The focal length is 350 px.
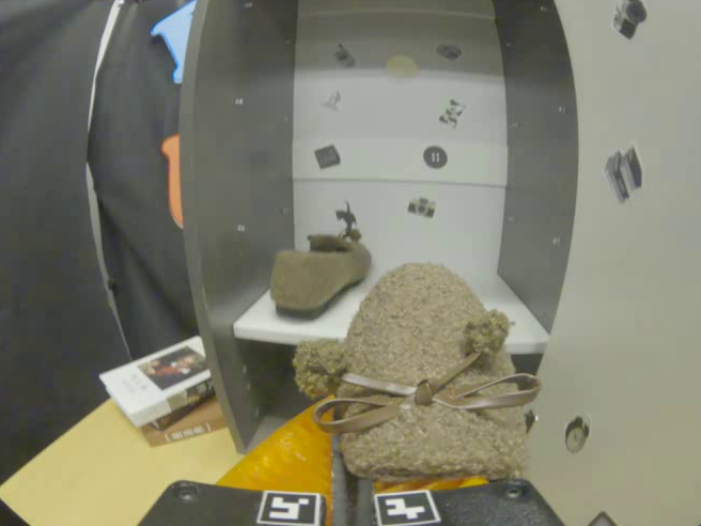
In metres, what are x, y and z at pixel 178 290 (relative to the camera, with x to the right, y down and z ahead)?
(-0.461, 0.081, 0.861)

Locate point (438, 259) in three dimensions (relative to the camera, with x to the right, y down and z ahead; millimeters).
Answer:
(144, -7, 558)

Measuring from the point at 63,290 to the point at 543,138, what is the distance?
1154 mm

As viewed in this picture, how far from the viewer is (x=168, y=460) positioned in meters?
0.44

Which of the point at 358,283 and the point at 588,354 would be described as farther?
the point at 358,283

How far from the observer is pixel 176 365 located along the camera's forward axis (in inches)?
22.34

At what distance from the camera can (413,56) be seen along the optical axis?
0.47 m

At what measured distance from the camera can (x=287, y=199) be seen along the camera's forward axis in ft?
1.72

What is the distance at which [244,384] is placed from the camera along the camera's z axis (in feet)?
1.25

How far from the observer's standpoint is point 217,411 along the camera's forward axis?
1.793ft

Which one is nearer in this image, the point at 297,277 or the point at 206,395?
the point at 297,277

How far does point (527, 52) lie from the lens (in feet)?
1.10

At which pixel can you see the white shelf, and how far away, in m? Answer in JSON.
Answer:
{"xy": [293, 323], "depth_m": 0.366}

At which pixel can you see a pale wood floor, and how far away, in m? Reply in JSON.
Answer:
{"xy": [100, 483], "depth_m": 0.341}

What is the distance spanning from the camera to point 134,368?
21.23 inches

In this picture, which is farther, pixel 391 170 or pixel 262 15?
pixel 391 170

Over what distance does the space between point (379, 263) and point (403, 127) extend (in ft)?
0.83

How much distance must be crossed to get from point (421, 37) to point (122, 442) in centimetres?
96.6

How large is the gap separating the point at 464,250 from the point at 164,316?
82.6cm

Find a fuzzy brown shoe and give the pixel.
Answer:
[426,376]
